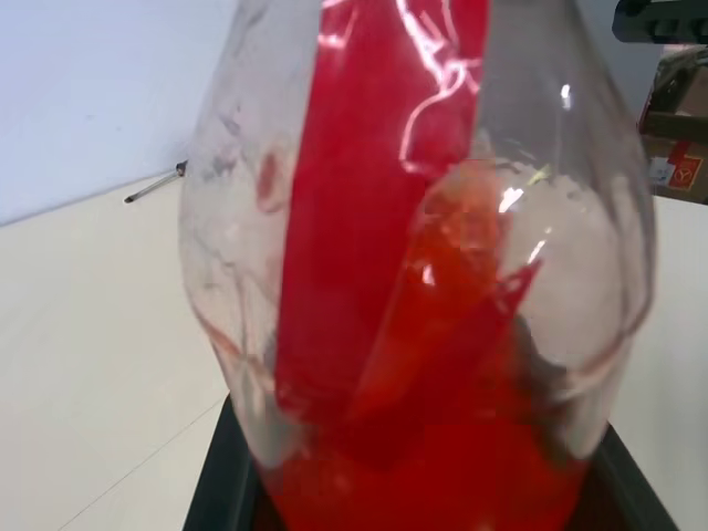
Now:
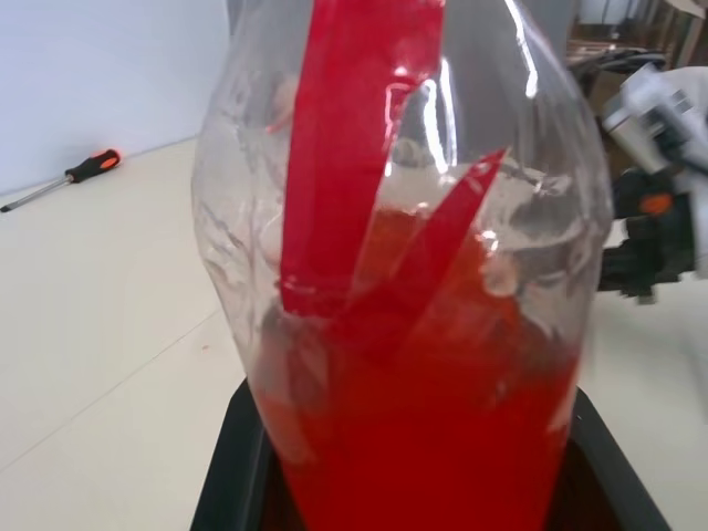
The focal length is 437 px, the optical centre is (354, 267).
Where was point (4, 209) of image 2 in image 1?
[128, 200]
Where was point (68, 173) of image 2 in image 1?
[178, 166]
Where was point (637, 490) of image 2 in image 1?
on the gripper
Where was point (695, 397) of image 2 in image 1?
out of view
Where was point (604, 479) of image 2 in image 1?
on the gripper
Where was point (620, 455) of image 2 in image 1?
on the gripper
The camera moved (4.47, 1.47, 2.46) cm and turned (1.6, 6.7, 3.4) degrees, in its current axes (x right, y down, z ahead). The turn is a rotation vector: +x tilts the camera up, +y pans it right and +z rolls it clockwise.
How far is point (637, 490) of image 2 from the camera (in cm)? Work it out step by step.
Match in image 1: it moves with the camera, so can't triangulate
Depth by eye ≈ 6.1 cm
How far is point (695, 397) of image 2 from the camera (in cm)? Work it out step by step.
Match in image 1: out of view, so can't triangulate
Depth by eye ≈ 25.9 cm
